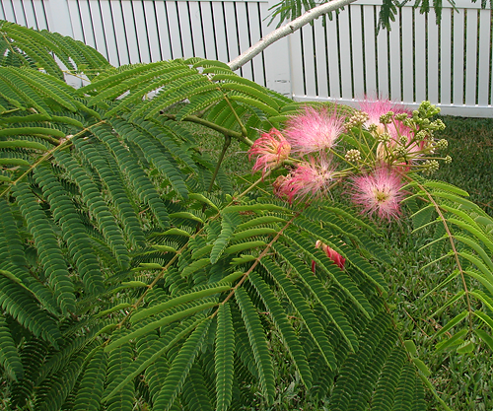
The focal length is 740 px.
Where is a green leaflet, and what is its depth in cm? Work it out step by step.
Position in the image: (46, 246)
Opposite edges: (23, 183), (72, 311)
Size in pixels = sqrt((72 - 23)**2 + (311 - 183)**2) = 137 px
True size ~ 9.8 cm
Distance from the camera = focal length * true size / size in pixels = 740 * 9.8 / 137 = 52.9 cm
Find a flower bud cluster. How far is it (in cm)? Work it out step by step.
Position in the image: (352, 154)
Opposite edges: (255, 162), (447, 146)
Size in pixels = sqrt((447 - 255)**2 + (162 - 146)**2) = 193 px
True size ~ 15.1 cm
Distance from the camera = focal length * true size / size in pixels = 740 * 15.1 / 193 = 57.9 cm
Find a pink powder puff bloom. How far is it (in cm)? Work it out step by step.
Position in the image: (314, 130)
Opposite edges: (286, 137), (343, 122)
Size in pixels = sqrt((343 - 286)**2 + (137 - 122)**2) = 59 px
True size ~ 4.8 cm
Distance from the camera = focal length * true size / size in pixels = 740 * 4.8 / 59 = 60.2 cm
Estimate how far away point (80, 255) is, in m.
0.530
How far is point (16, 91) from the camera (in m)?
0.620
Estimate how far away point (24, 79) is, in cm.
62.2
